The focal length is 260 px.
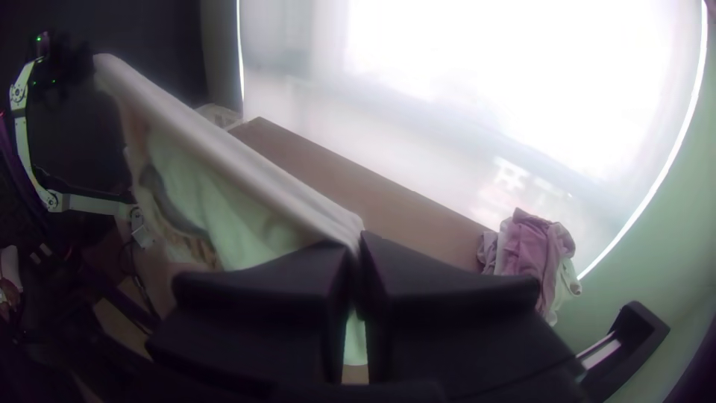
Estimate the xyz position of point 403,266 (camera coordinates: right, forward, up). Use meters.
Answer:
(0.010, 0.057, -0.023)

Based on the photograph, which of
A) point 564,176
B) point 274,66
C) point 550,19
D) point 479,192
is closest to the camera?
point 550,19

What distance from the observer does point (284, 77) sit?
1043 mm

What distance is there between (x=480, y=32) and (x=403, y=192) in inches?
20.54

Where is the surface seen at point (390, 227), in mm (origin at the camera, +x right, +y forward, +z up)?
(82, 652, -147)

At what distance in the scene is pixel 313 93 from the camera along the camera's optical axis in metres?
1.006

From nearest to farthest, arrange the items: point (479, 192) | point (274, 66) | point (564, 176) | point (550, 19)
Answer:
point (550, 19)
point (564, 176)
point (479, 192)
point (274, 66)

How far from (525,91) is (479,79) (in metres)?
0.139

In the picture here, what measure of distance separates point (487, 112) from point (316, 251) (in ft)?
2.448

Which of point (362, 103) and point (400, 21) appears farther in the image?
point (362, 103)

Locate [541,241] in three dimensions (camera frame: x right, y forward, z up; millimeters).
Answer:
(393, 436, -152)

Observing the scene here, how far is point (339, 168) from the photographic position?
82.2 centimetres

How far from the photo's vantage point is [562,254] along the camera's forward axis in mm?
418

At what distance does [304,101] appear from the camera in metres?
1.053

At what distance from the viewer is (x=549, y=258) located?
1.325 feet

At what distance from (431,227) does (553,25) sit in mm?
652

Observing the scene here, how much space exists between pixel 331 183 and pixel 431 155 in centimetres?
35.4

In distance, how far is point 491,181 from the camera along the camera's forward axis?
0.768m

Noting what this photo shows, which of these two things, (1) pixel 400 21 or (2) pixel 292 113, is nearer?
(1) pixel 400 21

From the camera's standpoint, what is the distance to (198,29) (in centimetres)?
96.1

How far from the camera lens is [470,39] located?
0.595 metres

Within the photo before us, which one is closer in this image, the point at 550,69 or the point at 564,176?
the point at 550,69

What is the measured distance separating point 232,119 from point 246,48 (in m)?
0.374
